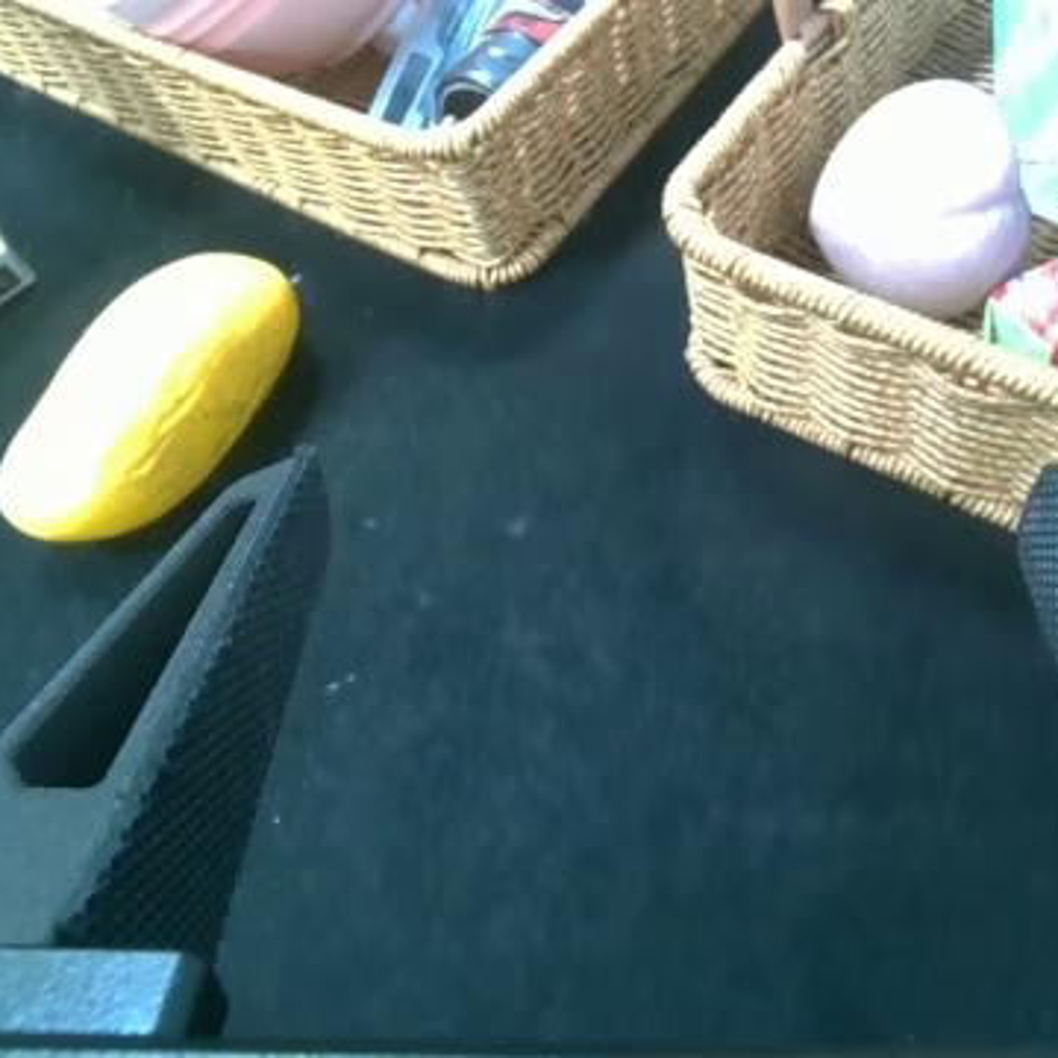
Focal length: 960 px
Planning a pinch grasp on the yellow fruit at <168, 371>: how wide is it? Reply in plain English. The width across the yellow fruit at <168, 371> works out to 2.3in.
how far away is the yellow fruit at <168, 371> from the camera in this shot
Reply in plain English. The yellow fruit at <168, 371> is at a depth of 12.1in.
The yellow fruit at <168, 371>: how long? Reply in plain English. The real-world length of the yellow fruit at <168, 371> comes to approximately 4.5in.
